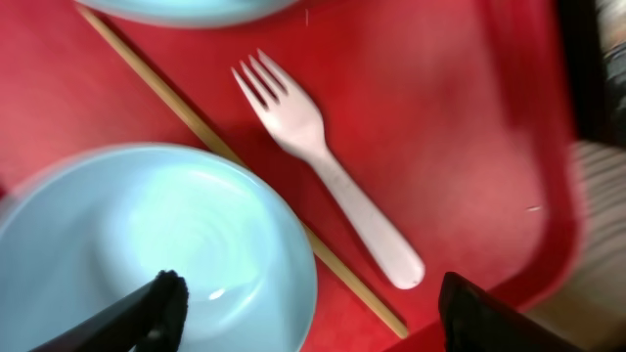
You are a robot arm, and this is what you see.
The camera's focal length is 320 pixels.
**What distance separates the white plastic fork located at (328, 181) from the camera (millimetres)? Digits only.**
171

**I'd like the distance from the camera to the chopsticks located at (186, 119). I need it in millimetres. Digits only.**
152

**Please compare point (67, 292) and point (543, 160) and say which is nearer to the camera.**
point (67, 292)

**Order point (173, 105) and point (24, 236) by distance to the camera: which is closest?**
point (24, 236)

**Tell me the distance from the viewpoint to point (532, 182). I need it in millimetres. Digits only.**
210

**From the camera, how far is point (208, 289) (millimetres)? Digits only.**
171

